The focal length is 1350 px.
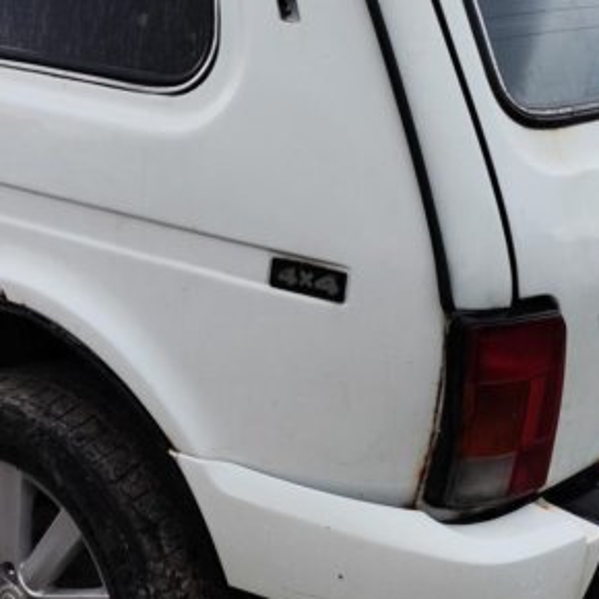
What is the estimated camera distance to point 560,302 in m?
2.07

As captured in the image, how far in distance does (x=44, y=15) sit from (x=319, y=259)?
0.78 m

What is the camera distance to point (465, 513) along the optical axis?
2075 mm

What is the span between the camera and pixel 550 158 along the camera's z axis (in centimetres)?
214

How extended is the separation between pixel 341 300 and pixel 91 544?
637 mm

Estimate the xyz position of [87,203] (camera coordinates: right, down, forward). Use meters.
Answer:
(-0.36, -0.16, 2.26)

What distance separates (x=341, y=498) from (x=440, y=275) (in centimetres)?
39

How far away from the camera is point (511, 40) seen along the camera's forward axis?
224 cm

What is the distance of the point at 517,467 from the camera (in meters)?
2.09

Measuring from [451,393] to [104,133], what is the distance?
73cm

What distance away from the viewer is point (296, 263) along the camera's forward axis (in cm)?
204

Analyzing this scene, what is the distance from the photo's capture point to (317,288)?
6.66 ft

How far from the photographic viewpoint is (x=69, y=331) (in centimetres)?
228

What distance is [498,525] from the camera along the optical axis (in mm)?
2088

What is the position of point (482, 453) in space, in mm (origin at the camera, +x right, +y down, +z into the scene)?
(271, 229, 2031)

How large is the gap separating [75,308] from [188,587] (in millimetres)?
502

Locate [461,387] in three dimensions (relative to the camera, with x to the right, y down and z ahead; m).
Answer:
(0.23, 0.13, 1.97)

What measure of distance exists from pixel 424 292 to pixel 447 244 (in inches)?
3.0
